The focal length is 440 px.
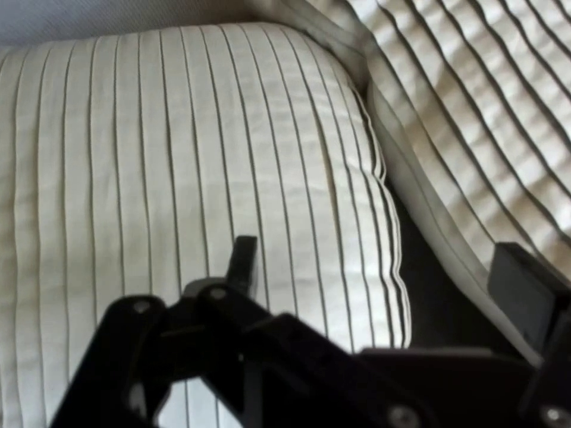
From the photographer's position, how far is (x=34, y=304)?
219mm

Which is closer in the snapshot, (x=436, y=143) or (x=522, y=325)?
(x=522, y=325)

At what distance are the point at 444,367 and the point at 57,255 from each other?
0.644ft

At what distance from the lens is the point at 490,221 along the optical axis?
244 mm

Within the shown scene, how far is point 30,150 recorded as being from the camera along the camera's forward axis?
9.30 inches

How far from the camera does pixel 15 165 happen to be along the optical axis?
236 mm

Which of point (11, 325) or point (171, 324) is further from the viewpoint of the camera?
point (11, 325)

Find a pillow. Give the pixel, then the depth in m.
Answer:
[150,166], 0.228 m

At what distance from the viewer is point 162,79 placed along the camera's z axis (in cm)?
24.6

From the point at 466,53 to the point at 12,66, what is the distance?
270 millimetres

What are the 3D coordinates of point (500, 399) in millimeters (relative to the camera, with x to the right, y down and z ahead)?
(41, 35, 83)

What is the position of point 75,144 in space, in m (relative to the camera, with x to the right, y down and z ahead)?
(-0.112, -0.037, 0.234)

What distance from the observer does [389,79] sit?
26.6 centimetres

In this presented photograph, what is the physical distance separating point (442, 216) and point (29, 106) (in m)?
0.24

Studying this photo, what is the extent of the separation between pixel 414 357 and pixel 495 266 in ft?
0.26

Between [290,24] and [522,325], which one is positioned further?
[290,24]

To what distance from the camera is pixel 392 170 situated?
0.27m

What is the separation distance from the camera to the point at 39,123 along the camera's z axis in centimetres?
24.0
